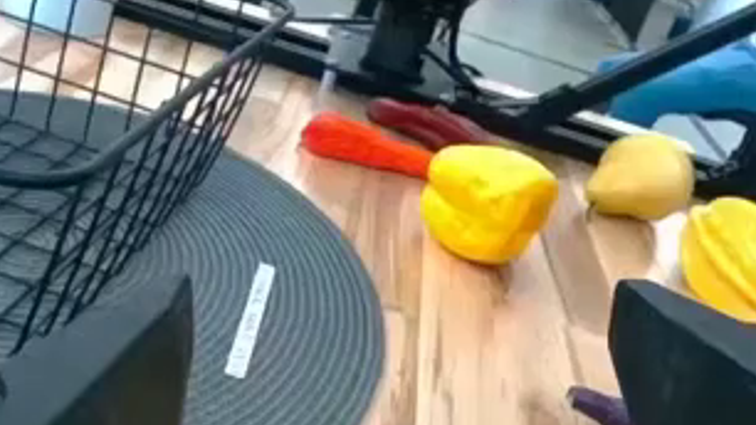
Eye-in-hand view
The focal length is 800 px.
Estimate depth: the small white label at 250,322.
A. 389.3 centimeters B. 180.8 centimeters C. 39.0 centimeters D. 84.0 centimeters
C
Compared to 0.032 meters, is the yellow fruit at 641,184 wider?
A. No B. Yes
B
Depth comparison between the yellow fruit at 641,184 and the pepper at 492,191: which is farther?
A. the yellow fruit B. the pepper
A
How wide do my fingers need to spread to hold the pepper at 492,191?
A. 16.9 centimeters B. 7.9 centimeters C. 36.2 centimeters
B
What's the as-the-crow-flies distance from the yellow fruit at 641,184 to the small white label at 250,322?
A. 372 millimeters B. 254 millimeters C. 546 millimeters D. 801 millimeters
A
